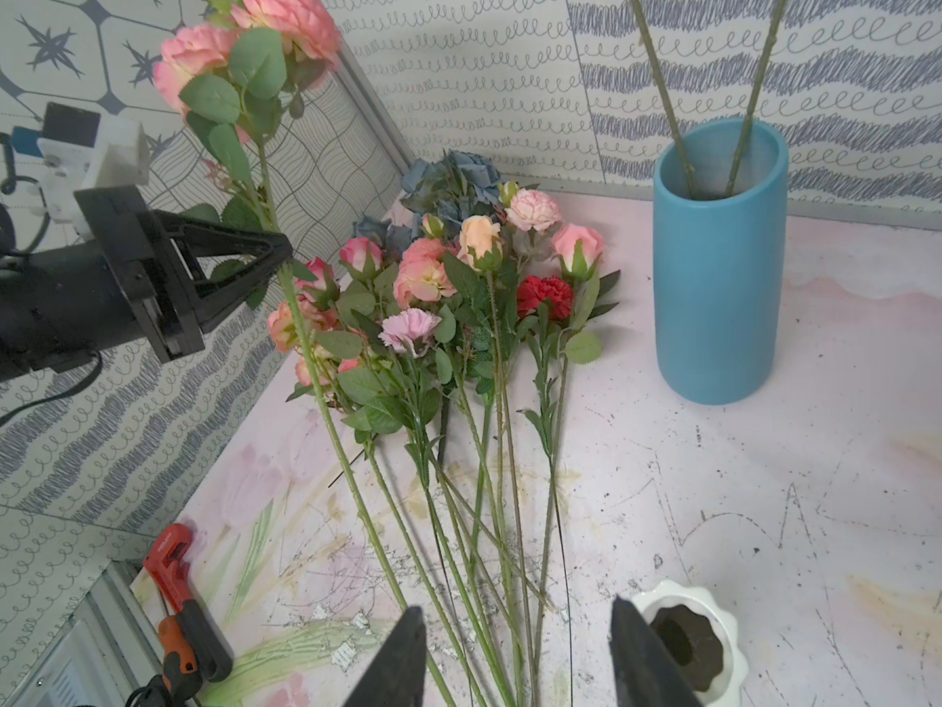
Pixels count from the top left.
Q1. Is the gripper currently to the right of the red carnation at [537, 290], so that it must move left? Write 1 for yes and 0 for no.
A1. 0

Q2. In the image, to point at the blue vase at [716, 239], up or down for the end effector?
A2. Up

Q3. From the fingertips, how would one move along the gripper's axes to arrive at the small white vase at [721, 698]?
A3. 82 mm to the right, 97 mm down, 41 mm forward

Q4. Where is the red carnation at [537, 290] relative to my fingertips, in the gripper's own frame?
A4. 23 mm to the right, 43 mm down, 386 mm forward

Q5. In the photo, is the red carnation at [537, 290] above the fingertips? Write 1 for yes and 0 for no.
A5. 1

